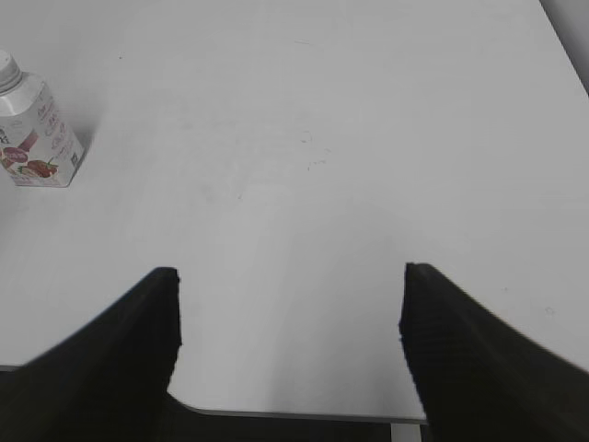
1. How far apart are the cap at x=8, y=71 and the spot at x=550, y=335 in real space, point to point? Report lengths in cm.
Around 47.3cm
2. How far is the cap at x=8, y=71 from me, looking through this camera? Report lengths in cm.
Around 36.3cm
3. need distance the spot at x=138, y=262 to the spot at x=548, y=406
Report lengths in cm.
Around 37.2cm
